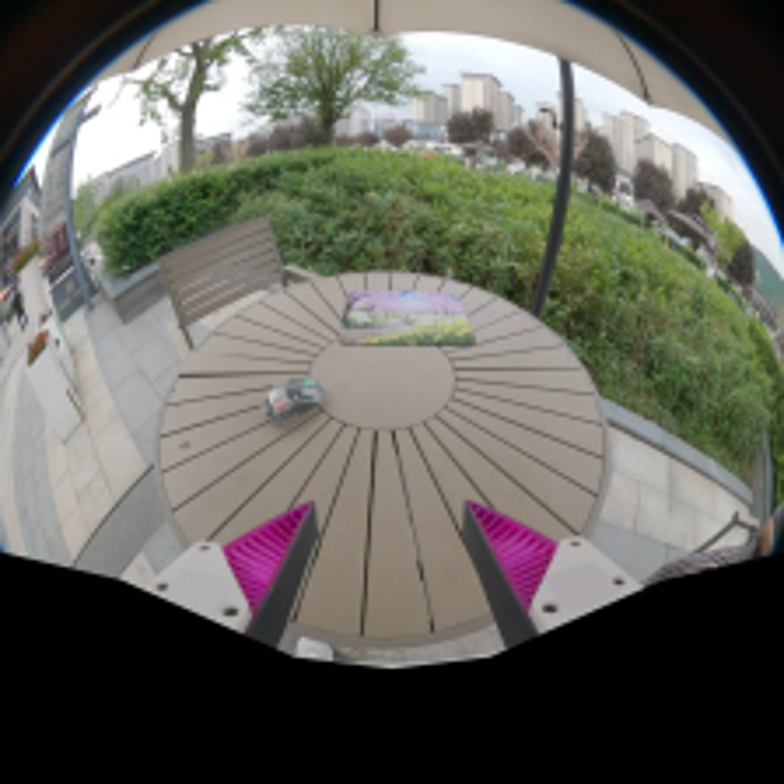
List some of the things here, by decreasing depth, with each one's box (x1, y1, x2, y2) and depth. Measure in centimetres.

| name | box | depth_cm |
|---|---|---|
| brown wooden bench | [158, 217, 287, 346] | 98.3 |
| colorful landscape picture | [340, 290, 476, 346] | 64.8 |

